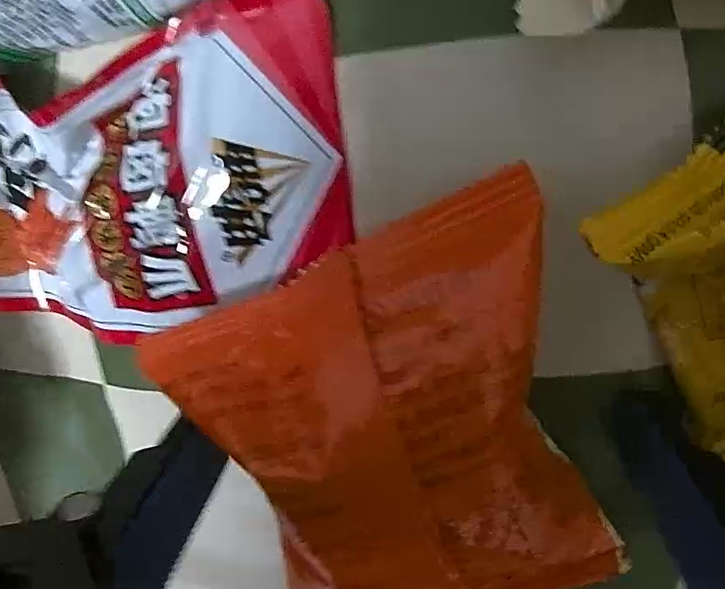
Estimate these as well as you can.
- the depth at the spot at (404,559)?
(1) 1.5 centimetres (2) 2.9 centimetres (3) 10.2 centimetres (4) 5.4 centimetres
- (3)
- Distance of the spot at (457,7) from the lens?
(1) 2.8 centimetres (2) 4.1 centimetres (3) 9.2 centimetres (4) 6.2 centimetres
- (3)
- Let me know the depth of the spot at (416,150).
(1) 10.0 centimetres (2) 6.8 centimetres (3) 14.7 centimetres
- (1)
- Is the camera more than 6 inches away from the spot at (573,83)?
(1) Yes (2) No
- (2)
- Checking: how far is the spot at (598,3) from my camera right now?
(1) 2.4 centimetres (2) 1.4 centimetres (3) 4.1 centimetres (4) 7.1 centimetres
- (4)
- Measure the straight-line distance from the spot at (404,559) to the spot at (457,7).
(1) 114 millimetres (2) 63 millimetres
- (1)
